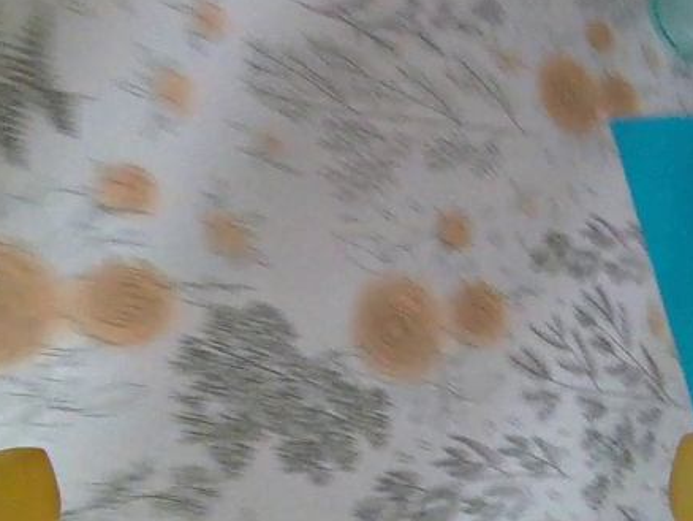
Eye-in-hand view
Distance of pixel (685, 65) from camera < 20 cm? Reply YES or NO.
NO
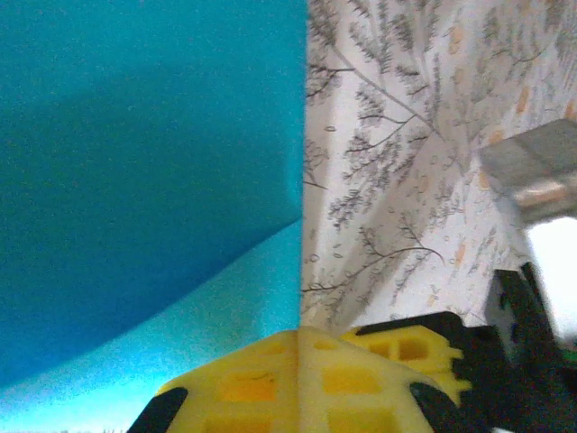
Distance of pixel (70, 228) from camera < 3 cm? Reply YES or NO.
NO
